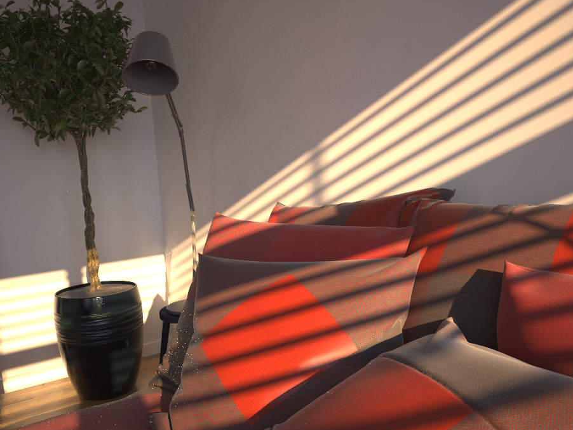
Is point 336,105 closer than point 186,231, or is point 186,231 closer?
point 336,105

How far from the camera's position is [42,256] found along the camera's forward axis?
305 centimetres

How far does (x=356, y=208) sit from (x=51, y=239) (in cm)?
202

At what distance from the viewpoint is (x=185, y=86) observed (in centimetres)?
304

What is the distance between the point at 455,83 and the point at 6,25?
1943 mm

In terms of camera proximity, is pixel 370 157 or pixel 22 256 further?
pixel 22 256

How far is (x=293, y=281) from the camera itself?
1.34m

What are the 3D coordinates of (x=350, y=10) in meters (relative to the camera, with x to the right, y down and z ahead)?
(0.22, -0.71, 2.01)

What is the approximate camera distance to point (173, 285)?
3.44 meters

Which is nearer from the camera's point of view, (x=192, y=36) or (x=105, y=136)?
(x=192, y=36)

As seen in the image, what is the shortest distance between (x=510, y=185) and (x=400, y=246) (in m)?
0.40

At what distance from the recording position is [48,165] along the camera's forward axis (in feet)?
10.0

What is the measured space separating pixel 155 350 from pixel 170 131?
135cm

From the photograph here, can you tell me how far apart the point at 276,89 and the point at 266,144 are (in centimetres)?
24

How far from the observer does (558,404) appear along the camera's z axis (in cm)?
68

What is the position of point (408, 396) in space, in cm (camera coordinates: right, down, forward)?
(17, 25, 77)

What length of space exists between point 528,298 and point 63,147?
2724mm

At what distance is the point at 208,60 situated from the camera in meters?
2.82

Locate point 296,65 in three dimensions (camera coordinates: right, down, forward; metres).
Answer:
(0.04, -0.59, 2.28)

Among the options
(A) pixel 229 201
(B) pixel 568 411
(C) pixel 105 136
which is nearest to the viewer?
(B) pixel 568 411

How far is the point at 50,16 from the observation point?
2647mm

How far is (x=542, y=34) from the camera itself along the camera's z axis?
1476 mm

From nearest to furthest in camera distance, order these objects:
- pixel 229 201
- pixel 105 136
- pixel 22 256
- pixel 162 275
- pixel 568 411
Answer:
pixel 568 411 < pixel 229 201 < pixel 22 256 < pixel 105 136 < pixel 162 275
